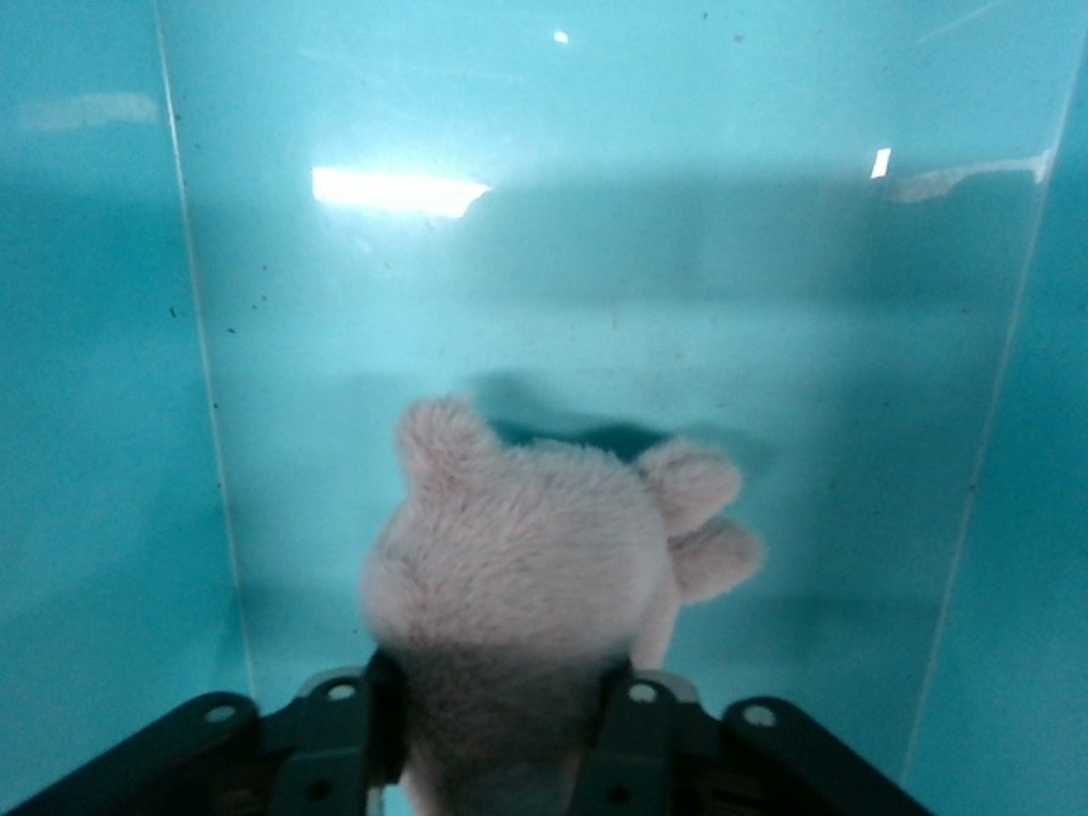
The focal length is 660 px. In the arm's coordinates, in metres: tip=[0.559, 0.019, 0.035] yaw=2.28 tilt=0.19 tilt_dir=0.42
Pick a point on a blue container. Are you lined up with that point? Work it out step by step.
Blue container: pixel (779, 233)
Where the gripper would land: (508, 664)
Gap right in the image ≈ 0.069 m
Gap up in the image ≈ 0.102 m
Image right, in the arm's axes = (cos(yaw), sin(yaw)) = (cos(2.28), sin(2.28)) = (-0.651, 0.759)
Image up, in the arm's axes = (-sin(yaw), cos(yaw)) = (-0.759, -0.651)
Move = gap right × image right + gap up × image up = 0.069 × (-0.651, 0.759) + 0.102 × (-0.759, -0.651) = (-0.122, -0.014) m
Target = tip + move = (0.559, 0.019) + (-0.122, -0.014) = (0.437, 0.005) m
Distance to move = √((-0.122)² + (-0.014)²) = 0.123 m
Lined up (within 0.02 m)? 0.123 ≥ 0.02, so no
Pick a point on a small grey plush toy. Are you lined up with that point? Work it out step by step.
Small grey plush toy: pixel (531, 568)
Where the gripper would land: (508, 664)
Gap right in the image ≈ 0.009 m
Gap up in the image ≈ 0.041 m
Image right, in the arm's axes = (cos(yaw), sin(yaw)) = (cos(2.28), sin(2.28)) = (-0.651, 0.759)
Image up, in the arm's axes = (-sin(yaw), cos(yaw)) = (-0.759, -0.651)
Move = gap right × image right + gap up × image up = 0.009 × (-0.651, 0.759) + 0.041 × (-0.759, -0.651) = (-0.037, -0.020) m
Target = tip + move = (0.559, 0.019) + (-0.037, -0.020) = (0.522, -0.001) m
Distance to move = √((-0.037)² + (-0.020)²) = 0.042 m
Lined up (within 0.02 m)? 0.042 ≥ 0.02, so no
